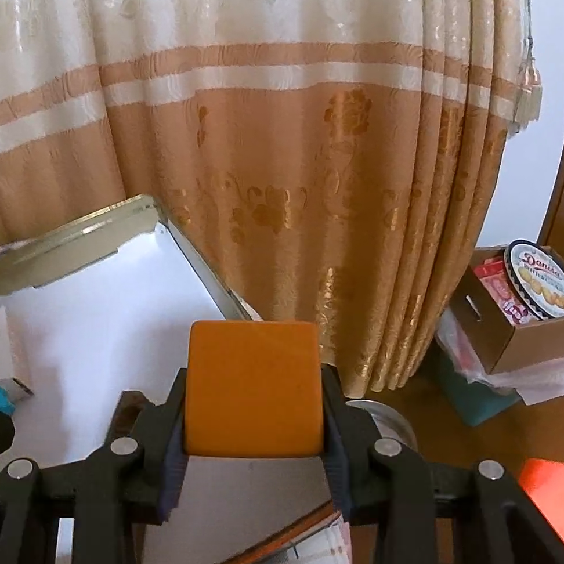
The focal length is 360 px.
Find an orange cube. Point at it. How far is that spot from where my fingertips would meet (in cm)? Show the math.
Where the fingertips would meet: at (255, 384), depth ≈ 12.9 cm
Orange cube: at (253, 398), depth ≈ 9.2 cm
Ahead = object depth − fingertip depth = 9.2 − 12.9 = -3.7 cm
Right of the fingertips ≈ -0.1 cm
Down from the fingertips ≈ -0.6 cm
Straight-line distance = √(ahead² + right² + down²) = √((-3.7)² + (-0.1)² + (-0.6)²) = 3.7 cm
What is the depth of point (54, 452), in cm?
16.9
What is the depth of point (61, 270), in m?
0.30
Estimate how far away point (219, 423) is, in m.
0.09
